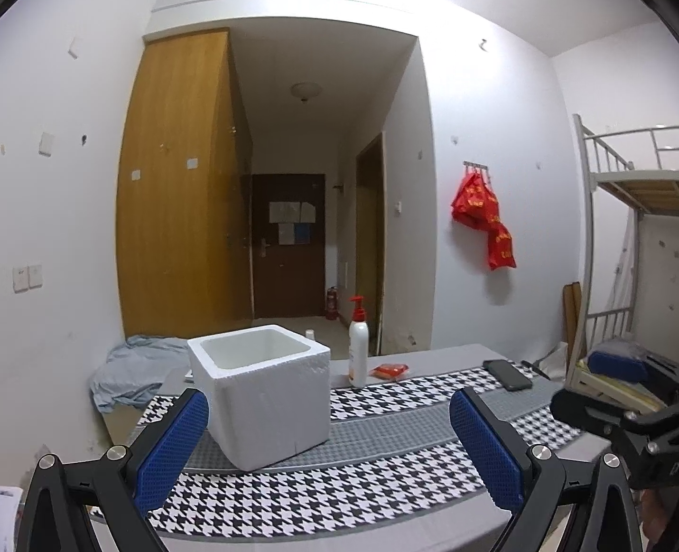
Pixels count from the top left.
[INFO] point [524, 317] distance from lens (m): 1.83
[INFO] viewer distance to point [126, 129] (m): 1.25
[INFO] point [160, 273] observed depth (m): 1.41
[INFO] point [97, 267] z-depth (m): 1.12
